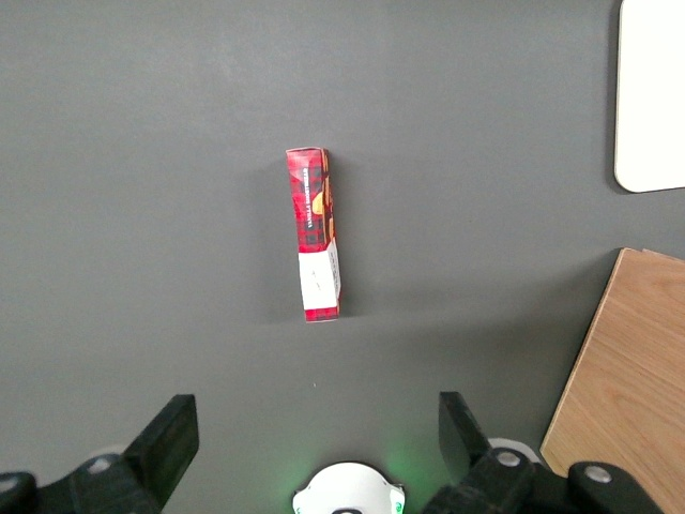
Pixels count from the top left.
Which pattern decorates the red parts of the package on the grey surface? A plaid or checked pattern
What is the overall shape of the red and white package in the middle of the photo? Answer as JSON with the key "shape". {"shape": "rectangular"}
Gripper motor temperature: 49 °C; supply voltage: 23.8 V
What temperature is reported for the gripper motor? The gripper motor temperature is 49 °C.
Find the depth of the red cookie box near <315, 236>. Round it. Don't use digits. nineteen inches
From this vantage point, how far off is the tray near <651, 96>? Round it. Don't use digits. twenty-two inches
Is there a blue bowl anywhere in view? No, there isn't.
